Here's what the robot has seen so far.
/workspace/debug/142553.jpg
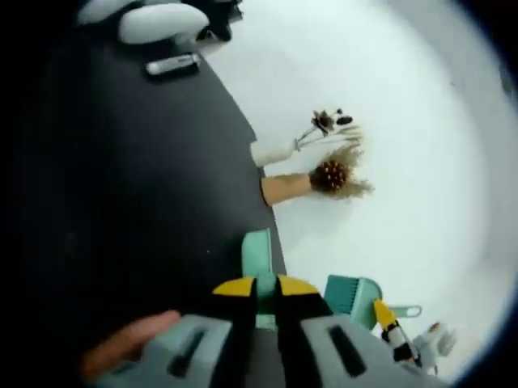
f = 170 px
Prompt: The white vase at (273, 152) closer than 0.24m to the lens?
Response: no

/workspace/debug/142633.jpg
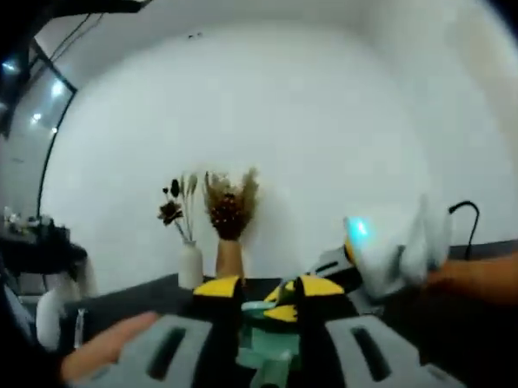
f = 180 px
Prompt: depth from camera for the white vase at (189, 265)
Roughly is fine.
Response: 0.45m

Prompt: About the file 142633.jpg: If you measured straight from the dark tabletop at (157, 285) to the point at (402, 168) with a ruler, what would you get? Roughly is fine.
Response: 1.03m

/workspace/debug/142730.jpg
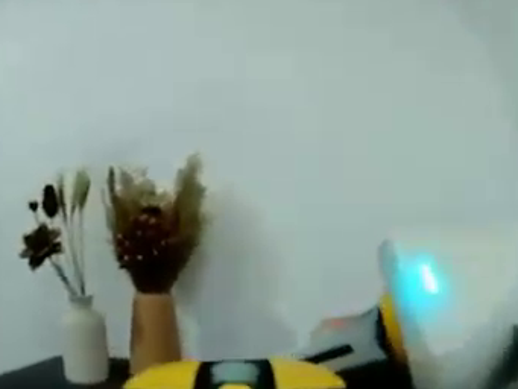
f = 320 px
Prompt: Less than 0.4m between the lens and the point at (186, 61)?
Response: no

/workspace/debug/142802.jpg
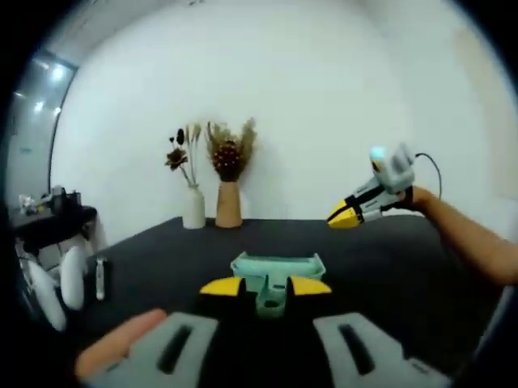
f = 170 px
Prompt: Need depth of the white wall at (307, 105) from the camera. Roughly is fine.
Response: 0.63m

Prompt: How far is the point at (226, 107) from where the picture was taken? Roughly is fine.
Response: 0.63m

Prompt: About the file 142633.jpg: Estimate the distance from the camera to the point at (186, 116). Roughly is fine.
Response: 0.76m

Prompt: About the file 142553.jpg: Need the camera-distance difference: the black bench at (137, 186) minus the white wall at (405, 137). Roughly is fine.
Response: -0.47m

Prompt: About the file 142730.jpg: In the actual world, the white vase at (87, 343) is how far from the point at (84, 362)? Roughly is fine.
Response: 0.03m

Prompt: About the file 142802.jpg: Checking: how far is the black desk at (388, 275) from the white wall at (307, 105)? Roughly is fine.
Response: 0.67m

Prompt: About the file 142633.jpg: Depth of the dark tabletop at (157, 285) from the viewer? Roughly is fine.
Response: 0.41m

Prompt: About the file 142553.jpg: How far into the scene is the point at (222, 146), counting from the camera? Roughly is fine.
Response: 0.25m

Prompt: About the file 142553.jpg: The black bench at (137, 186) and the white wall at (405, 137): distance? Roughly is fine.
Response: 0.88m

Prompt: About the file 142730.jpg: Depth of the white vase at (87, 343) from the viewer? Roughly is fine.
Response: 0.38m

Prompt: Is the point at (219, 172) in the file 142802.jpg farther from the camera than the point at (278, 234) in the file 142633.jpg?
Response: no

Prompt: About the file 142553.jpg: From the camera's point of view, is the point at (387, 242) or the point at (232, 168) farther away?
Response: the point at (387, 242)

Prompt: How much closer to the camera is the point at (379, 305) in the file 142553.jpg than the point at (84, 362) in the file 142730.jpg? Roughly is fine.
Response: 0.19m

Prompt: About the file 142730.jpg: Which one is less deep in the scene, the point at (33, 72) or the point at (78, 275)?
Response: the point at (78, 275)

